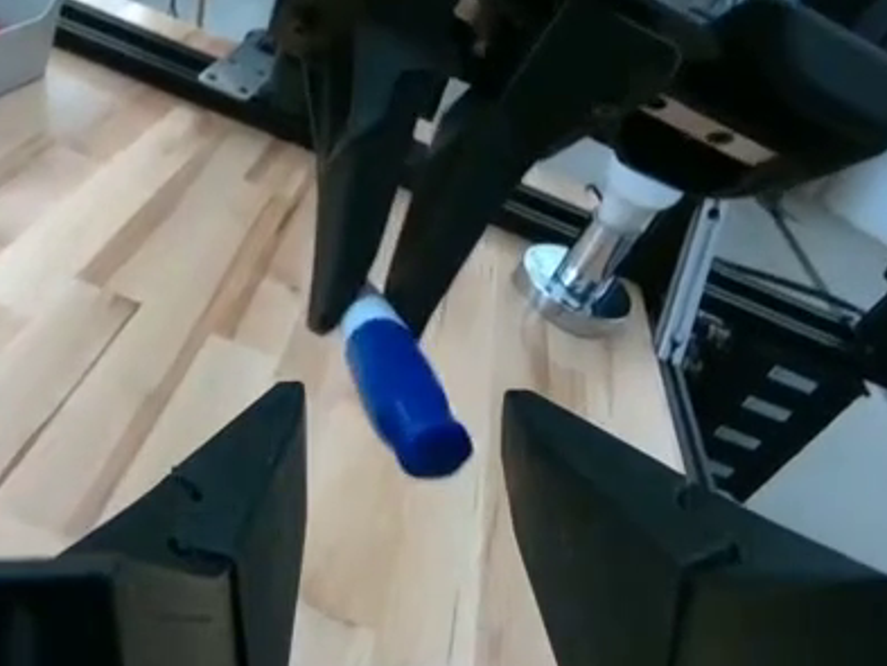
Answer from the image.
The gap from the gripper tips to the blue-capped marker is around 1.3 cm.
